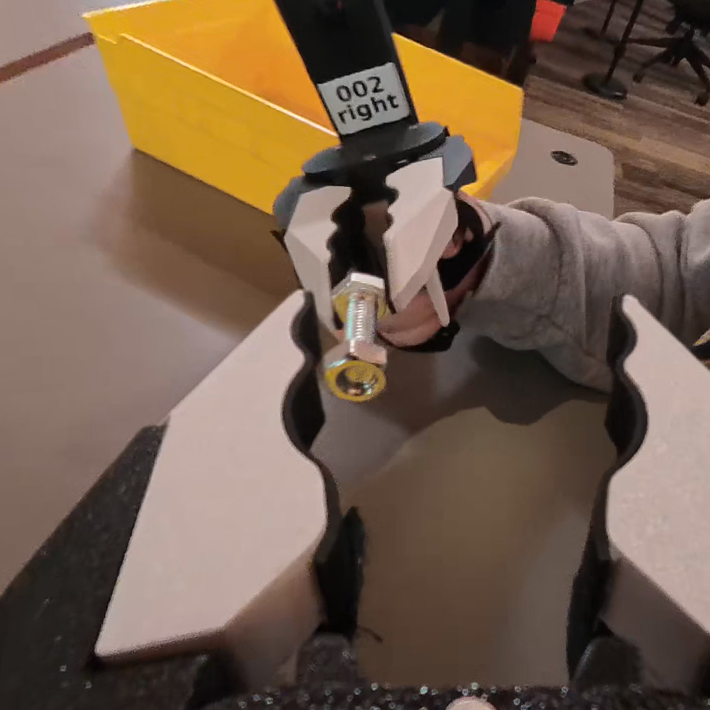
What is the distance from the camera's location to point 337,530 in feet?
0.24

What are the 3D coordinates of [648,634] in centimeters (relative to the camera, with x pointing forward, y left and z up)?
(6.3, -3.7, -3.5)

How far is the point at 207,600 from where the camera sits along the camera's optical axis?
69mm

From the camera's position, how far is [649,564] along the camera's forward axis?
0.205 ft

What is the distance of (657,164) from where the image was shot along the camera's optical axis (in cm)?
218.0

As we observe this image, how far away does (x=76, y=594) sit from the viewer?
7.3 cm

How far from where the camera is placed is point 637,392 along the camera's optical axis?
0.09 metres

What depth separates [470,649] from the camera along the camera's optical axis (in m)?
0.27

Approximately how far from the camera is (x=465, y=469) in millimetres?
334

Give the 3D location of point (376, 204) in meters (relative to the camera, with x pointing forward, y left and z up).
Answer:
(0.268, -0.014, 0.072)

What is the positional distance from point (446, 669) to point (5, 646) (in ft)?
0.78

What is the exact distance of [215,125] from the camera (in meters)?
0.44

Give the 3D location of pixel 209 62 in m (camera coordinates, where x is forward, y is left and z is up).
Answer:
(0.550, 0.124, 0.271)
